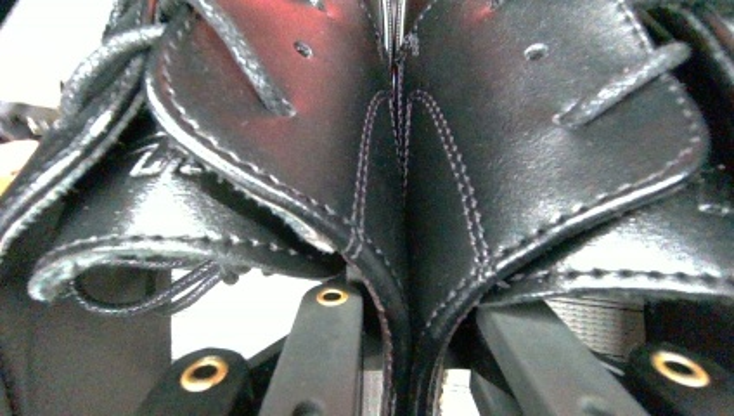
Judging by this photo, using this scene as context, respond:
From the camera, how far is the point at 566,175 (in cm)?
6.8

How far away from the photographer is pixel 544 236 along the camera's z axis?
0.064m

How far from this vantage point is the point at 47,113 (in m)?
0.388

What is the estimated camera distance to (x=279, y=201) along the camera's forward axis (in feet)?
0.224

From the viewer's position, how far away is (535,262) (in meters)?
0.066

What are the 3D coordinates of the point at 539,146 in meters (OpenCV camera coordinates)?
(0.034, -0.012, 0.074)

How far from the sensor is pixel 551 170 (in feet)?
0.231

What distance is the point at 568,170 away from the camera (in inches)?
2.70

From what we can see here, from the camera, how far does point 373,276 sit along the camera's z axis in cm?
7.3

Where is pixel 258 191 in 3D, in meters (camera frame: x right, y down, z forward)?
(-0.019, -0.003, 0.068)

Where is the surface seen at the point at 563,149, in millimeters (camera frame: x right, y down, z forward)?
(37, -11, 71)

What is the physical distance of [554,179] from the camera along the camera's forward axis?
69mm
